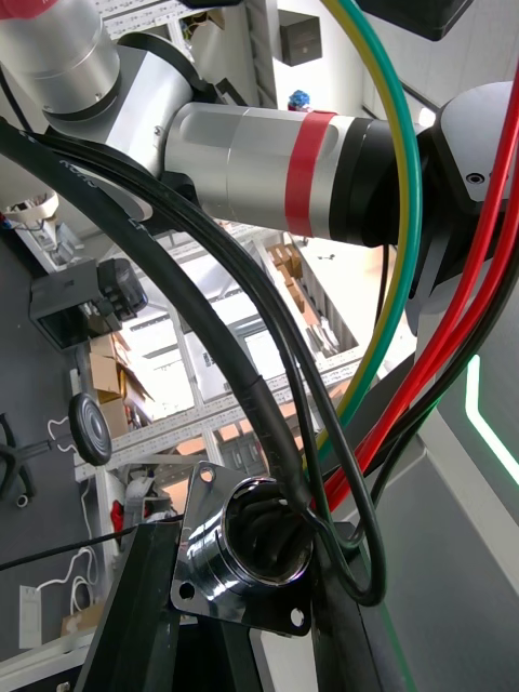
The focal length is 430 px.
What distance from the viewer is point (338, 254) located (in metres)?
3.078

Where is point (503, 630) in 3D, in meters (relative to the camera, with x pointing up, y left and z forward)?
(-0.081, -0.070, 0.118)

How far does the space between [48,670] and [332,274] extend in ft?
9.718

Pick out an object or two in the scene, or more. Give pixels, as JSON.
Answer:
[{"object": "round metal socket", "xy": [243, 541]}]

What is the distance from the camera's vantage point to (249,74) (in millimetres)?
2528

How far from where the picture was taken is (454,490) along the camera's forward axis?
0.444 ft

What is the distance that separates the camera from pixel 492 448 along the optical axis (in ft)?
0.439

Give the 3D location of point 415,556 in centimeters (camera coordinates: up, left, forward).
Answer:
(-7.1, -5.3, 14.1)

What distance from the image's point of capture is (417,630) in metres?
0.133

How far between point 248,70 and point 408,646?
294.3cm

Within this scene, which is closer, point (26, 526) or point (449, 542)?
point (449, 542)

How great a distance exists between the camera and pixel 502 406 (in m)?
0.138

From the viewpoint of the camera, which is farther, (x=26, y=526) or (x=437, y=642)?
(x=26, y=526)

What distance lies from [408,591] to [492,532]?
0.035 m

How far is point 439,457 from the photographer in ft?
0.466

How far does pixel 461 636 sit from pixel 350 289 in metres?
2.973

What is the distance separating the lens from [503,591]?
11.9cm
